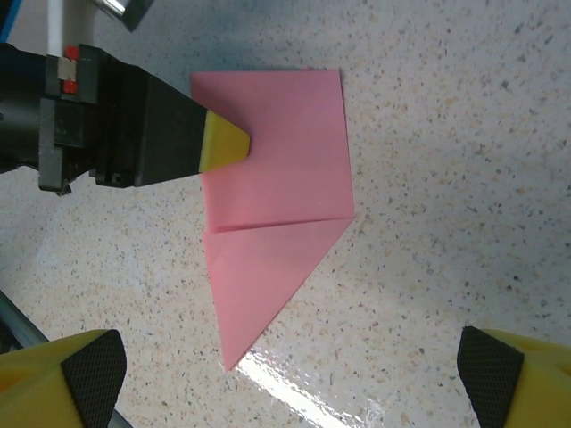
Q: The paper located at x=277, y=178 — depth? (Unit: millimetres)
A: 233 mm.
Q: Pixel x=185, y=265 — depth? (Unit: millimetres)
A: 267 mm.
Q: Pixel x=386, y=24 — depth? (Unit: millimetres)
A: 223 mm.
